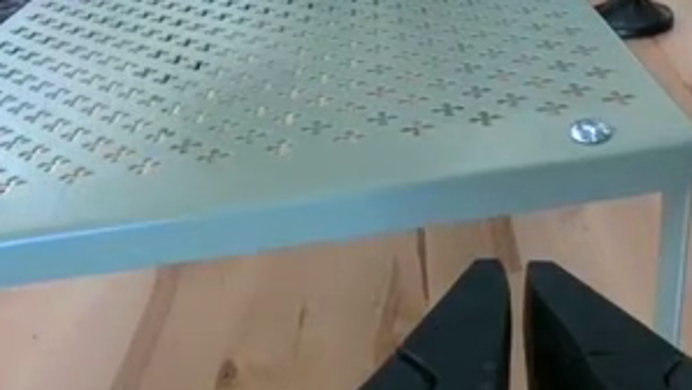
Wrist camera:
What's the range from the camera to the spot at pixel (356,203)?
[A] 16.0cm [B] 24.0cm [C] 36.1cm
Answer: A
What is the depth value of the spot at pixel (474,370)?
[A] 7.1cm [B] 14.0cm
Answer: A
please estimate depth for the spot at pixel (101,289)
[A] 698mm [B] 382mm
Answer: B
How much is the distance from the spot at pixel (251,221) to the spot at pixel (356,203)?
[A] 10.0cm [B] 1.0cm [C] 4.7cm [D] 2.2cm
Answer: D
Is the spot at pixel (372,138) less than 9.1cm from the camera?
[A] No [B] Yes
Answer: A
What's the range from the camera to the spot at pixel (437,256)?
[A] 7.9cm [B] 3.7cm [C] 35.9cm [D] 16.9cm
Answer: C
